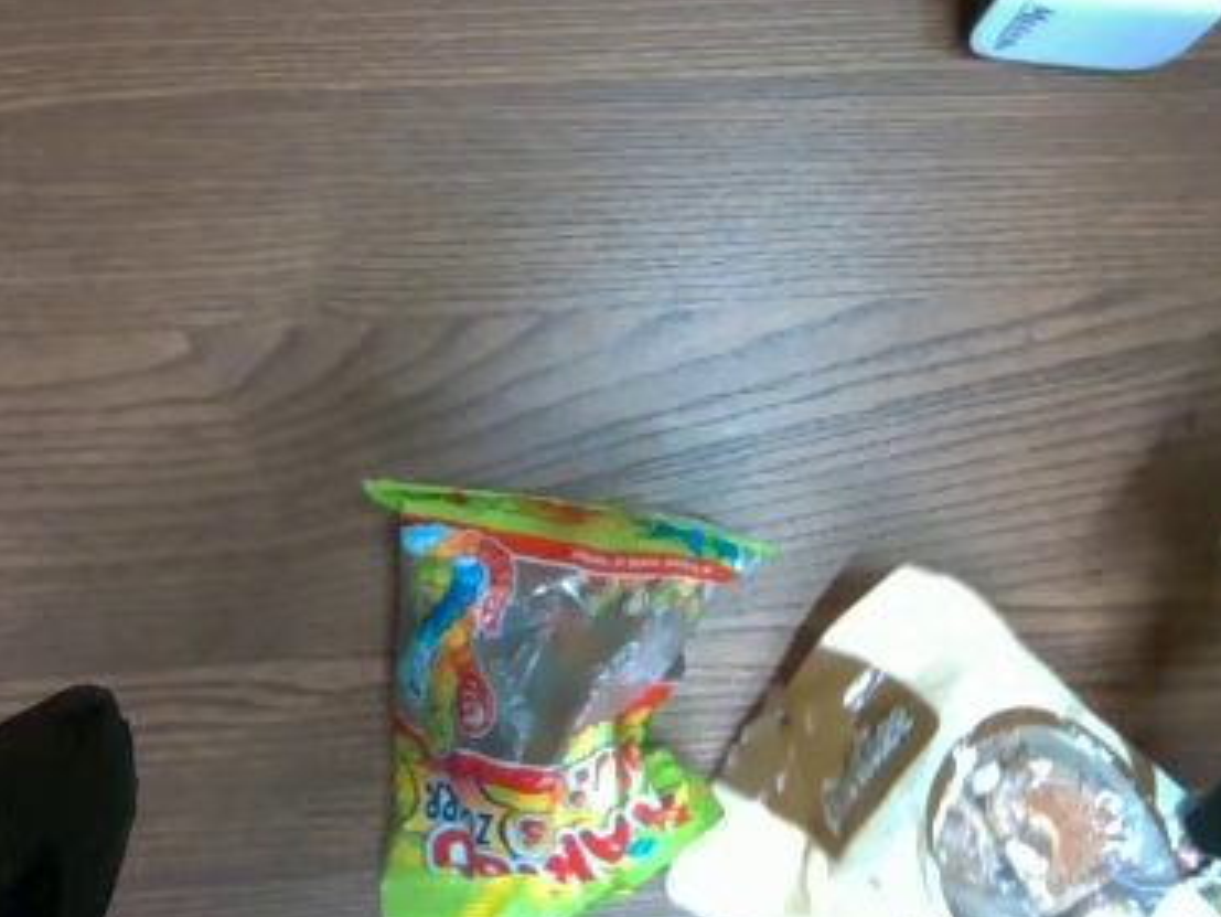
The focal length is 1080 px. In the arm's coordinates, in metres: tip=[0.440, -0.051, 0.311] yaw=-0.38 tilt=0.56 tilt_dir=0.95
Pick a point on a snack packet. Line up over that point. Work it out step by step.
Snack packet: pixel (557, 587)
Where the gripper would land: (559, 531)
Error right in the picture ≈ 0.000 m
Error up in the picture ≈ -0.018 m
Picture right, in the arm's axes = (cos(yaw), sin(yaw)) = (cos(-0.38), sin(-0.38)) = (0.929, -0.371)
Picture up, in the arm's axes = (-sin(yaw), cos(yaw)) = (0.371, 0.929)
Move = error right × picture right + error up × picture up = 0.000 × (0.929, -0.371) + (-0.018) × (0.371, 0.929) = (-0.007, -0.017) m
New position = tip + move = (0.440, -0.051) + (-0.007, -0.017) = (0.433, -0.068) m
Distance to move = √((-0.007)² + (-0.017)²) = 0.018 m
Lined up already (within 0.02 m)? 0.018 < 0.02, so yes
